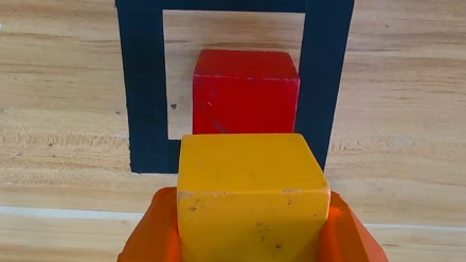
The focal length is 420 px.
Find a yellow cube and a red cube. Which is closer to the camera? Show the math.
Yellow cube: pixel (252, 189), depth ≈ 11.3 cm
Red cube: pixel (245, 91), depth ≈ 15.6 cm
Compare the depths: 11.3 < 15.6
Closer to the camera: yellow cube
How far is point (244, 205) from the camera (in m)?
0.11
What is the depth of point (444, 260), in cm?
24.6
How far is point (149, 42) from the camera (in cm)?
18.8
